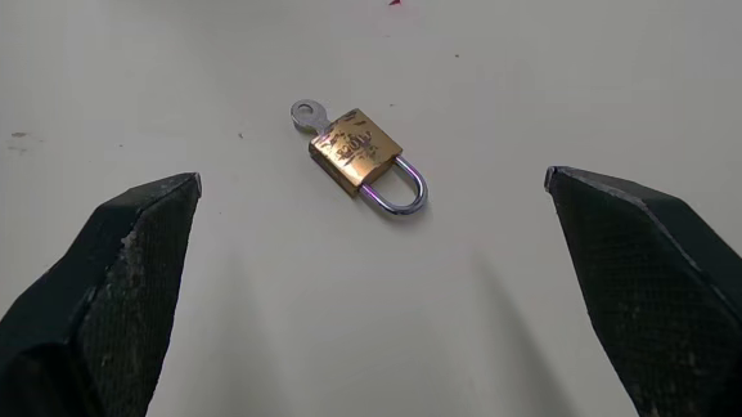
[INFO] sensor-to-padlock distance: 17 cm
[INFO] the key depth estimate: 19 cm
